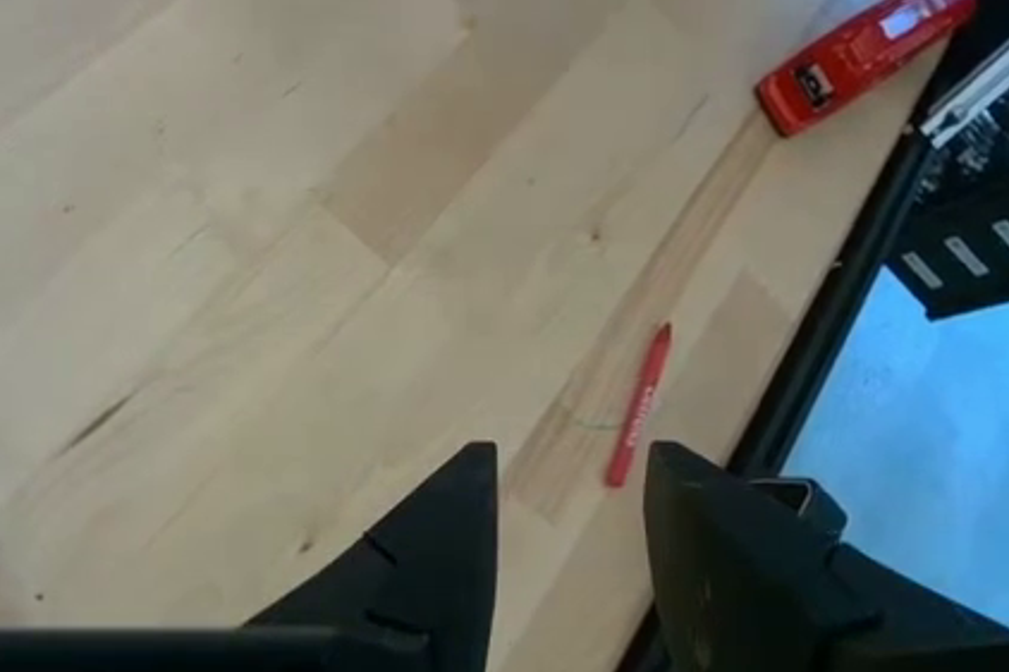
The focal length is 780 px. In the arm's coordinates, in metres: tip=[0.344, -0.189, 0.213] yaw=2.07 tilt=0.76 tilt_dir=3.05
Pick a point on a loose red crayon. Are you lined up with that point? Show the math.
Loose red crayon: pixel (637, 405)
Spot straight below the gripper: (267, 537)
Error right in the image ≈ 0.168 m
Error up in the image ≈ 0.063 m
Image right, in the arm's axes = (cos(yaw), sin(yaw)) = (cos(2.07), sin(2.07)) = (-0.479, 0.878)
Image up, in the arm's axes = (-sin(yaw), cos(yaw)) = (-0.878, -0.479)
Move = error right · image right + error up · image up = 0.168 · (-0.479, 0.878) + 0.063 · (-0.878, -0.479) = (-0.136, 0.117) m
Goal = tip + move = (0.344, -0.189) + (-0.136, 0.117) = (0.208, -0.072) m
Length of the move = √((-0.136)² + 0.117²) = 0.179 m
Lined up (within 0.02 m)? 0.179 ≥ 0.02, so no
